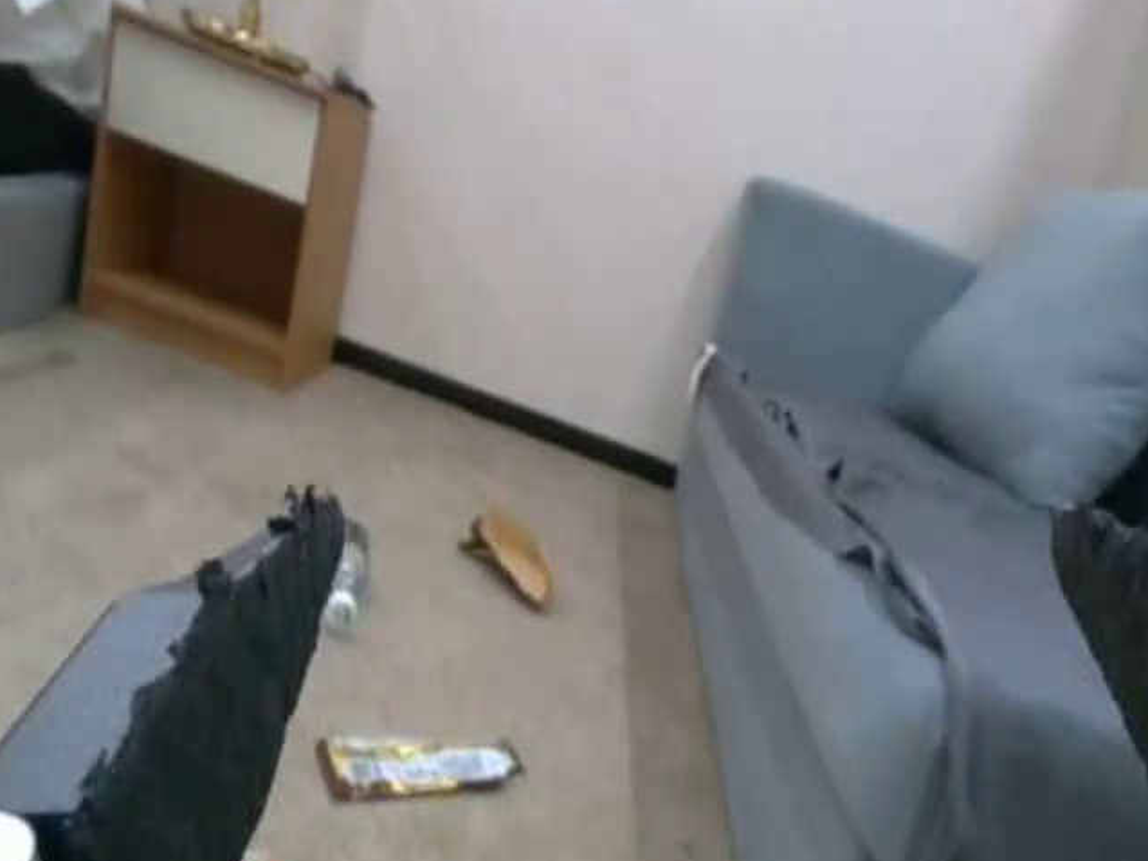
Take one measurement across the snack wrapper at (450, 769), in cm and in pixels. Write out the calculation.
True size ≈ 19.7 cm
Edges: (323, 769), (521, 769)
Apparent size = 521 - 323 = 198 px
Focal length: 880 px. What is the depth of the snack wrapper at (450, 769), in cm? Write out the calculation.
Distance = focal length × true size / apparent size = 880 × 19.7 / 198 = 87.6 cm
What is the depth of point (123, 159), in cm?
166.5
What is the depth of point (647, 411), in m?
2.046
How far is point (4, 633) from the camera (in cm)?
82.1
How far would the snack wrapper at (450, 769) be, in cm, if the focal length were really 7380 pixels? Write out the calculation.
Distance = focal length × true size / apparent size = 7380 × 19.7 / 198 = 734.3 cm
